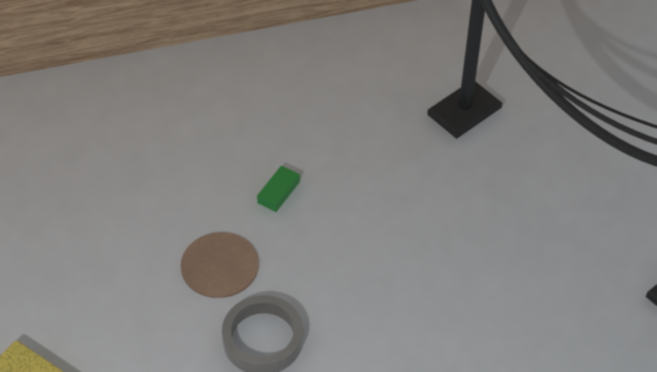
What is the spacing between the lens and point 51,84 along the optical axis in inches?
73.24

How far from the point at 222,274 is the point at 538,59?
580 millimetres

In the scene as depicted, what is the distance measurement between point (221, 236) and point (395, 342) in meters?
0.269

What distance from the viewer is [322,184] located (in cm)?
175.2

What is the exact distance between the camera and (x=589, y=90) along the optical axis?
6.100ft

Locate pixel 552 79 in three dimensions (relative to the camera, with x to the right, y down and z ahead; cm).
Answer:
(27.8, -13.2, 162.7)

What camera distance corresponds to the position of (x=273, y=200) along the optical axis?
1.713 metres

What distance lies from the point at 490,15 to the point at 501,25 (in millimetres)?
19

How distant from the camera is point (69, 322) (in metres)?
1.615

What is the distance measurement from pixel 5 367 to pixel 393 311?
47.3cm

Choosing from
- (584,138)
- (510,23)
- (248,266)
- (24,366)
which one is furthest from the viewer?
(510,23)

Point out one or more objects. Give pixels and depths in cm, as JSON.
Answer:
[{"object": "block", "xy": [278, 188], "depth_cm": 172.5}]

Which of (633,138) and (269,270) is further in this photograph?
(633,138)

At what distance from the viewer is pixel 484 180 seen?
1758 mm

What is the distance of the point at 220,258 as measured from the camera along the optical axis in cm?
167.1

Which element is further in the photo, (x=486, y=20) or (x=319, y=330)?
(x=486, y=20)

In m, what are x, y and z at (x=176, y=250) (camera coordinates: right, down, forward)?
(-0.195, 0.083, 1.683)

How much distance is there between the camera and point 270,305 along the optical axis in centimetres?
160.9
